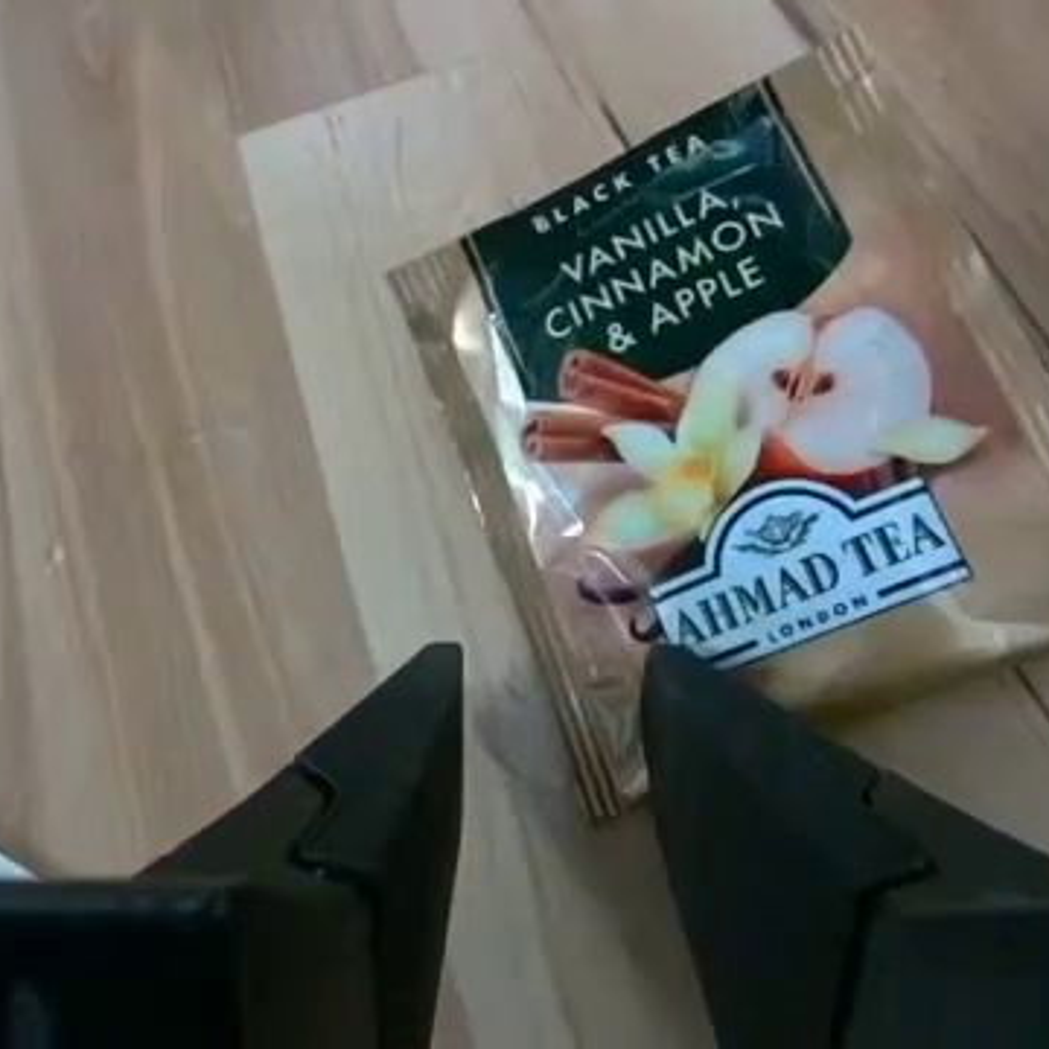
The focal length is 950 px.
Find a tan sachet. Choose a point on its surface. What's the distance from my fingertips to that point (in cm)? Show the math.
Where the fingertips would meet: pixel (575, 697), depth ≈ 11.0 cm
Tan sachet: pixel (794, 490), depth ≈ 10.6 cm
Ahead = object depth - fingertip depth = 10.6 - 11.0 = -0.4 cm
Right of the fingertips ≈ 2.4 cm
Down from the fingertips ≈ -2.4 cm
Total distance = √(ahead² + right² + down²) = √((-0.4)² + 2.4² + (-2.4)²) = 3.4 cm
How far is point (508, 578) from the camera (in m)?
0.111
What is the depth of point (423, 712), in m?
0.086
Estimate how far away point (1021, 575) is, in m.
0.102
